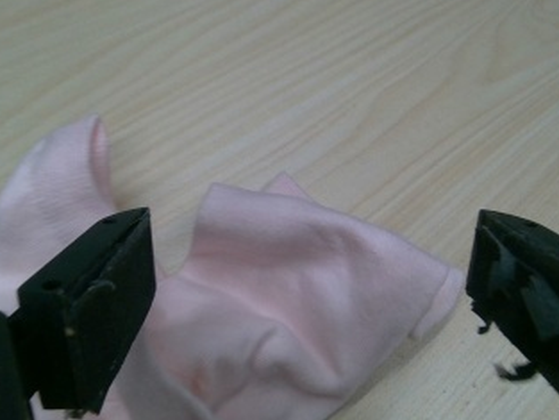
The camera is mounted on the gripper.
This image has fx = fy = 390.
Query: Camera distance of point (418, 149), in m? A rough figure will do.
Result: 0.18 metres
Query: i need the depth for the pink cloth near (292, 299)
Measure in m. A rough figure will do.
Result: 0.13 metres
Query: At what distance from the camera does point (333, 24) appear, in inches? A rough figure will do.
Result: 9 inches
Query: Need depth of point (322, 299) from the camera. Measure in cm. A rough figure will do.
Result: 13 centimetres
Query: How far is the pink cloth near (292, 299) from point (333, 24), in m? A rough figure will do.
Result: 0.16 metres
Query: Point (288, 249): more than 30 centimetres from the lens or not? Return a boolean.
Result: false
